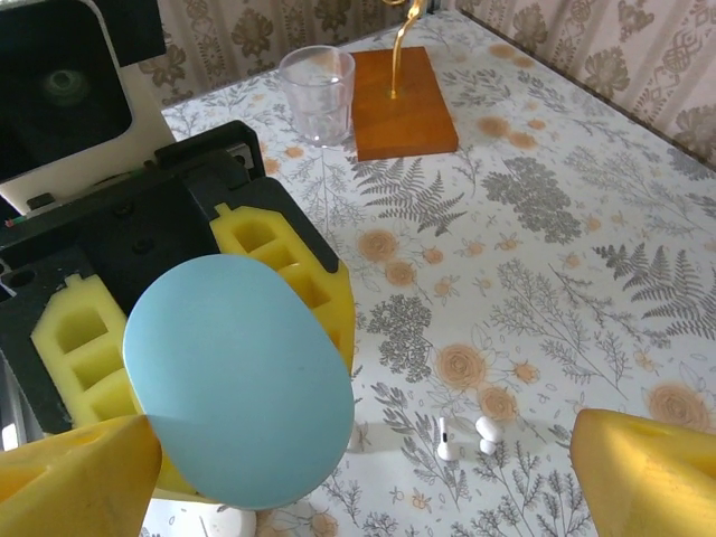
the teal case at (235,380) z distance from camera - 0.090 m
sensor-to-point at (406,255) distance - 0.440 m
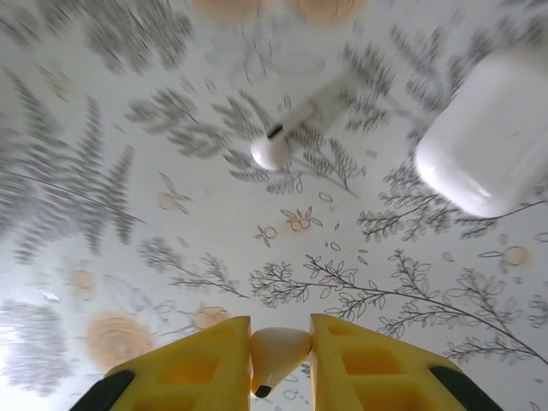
the tabletop at (129,213) z distance from camera - 0.166 m
sensor-to-point at (480,367) distance - 0.159 m
